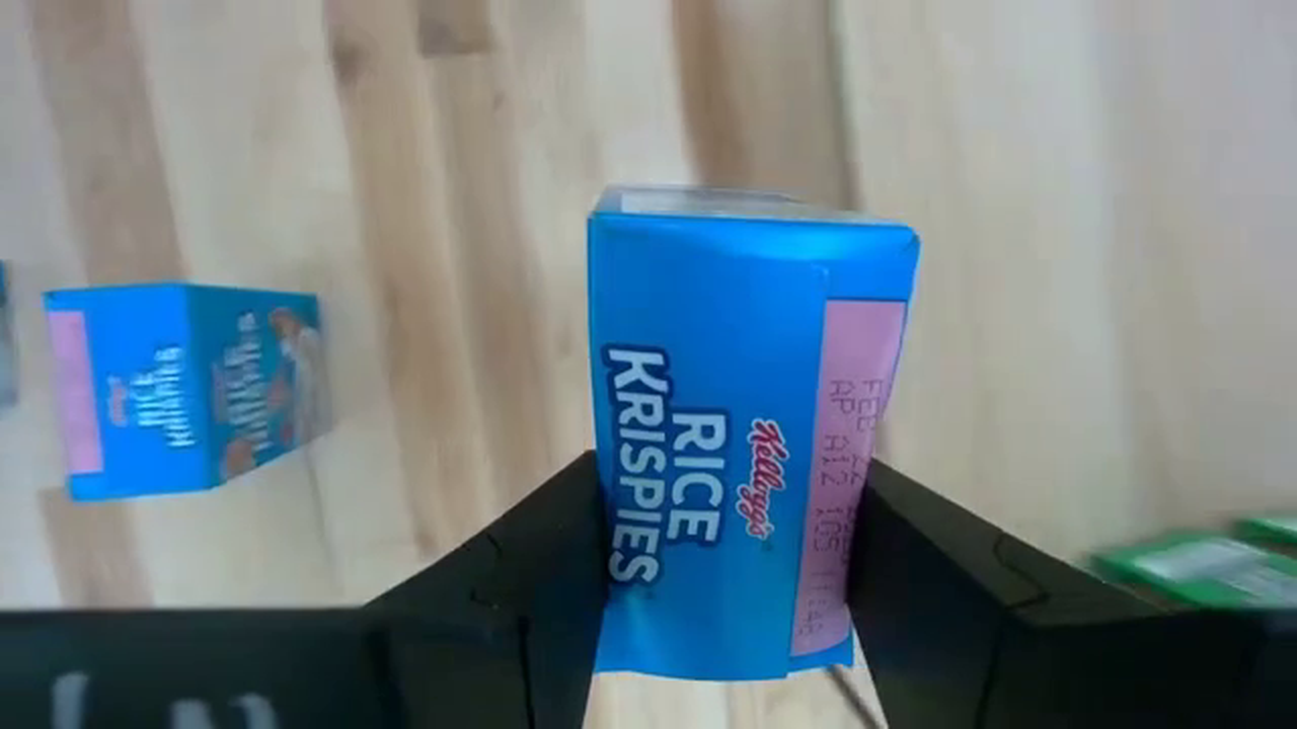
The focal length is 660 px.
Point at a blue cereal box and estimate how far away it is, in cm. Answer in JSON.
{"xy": [187, 361], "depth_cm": 21.9}
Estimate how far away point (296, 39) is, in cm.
32.5
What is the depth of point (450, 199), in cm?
34.0
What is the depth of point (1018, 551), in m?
0.07
